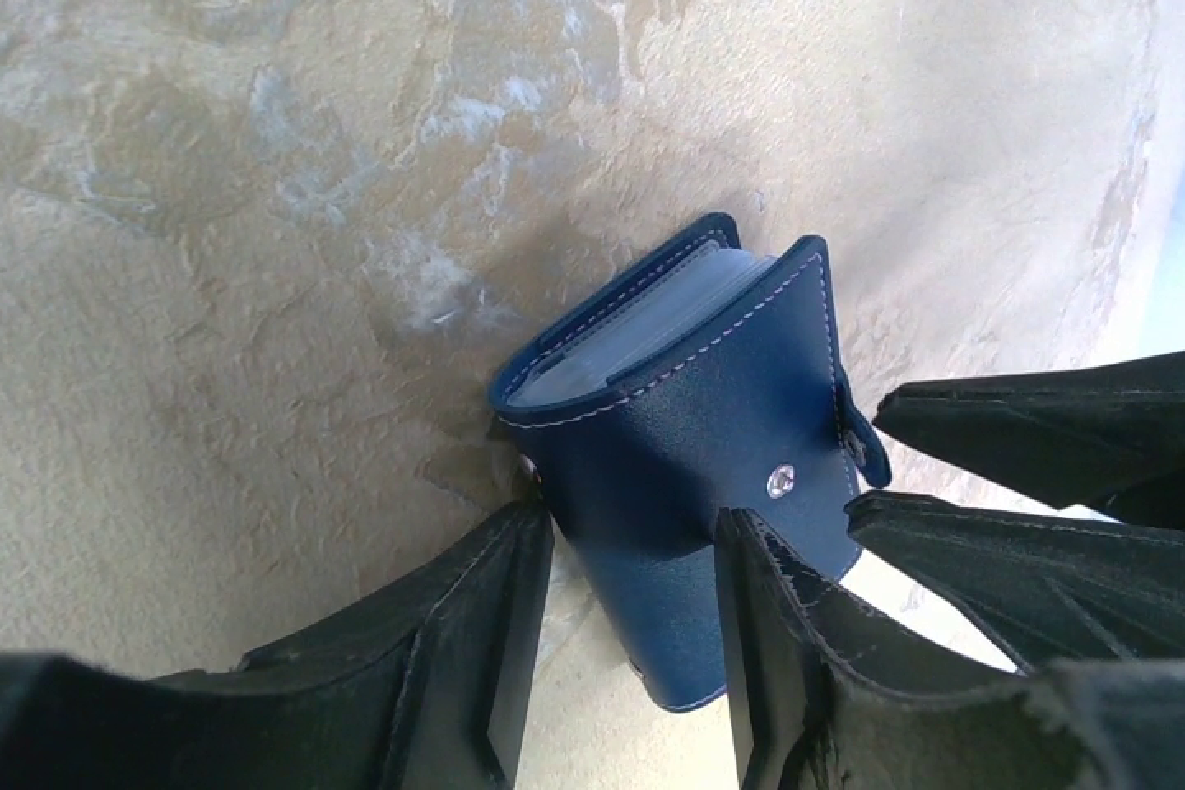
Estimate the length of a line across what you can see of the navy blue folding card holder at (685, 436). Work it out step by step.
True size ≈ 7.4 cm
Edge pixels: (566, 536), (847, 382)
Size in the image = √((847 - 566)² + (536 - 382)²) = 320 px
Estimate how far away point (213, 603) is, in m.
0.111
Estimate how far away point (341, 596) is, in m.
0.127
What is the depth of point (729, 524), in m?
0.124
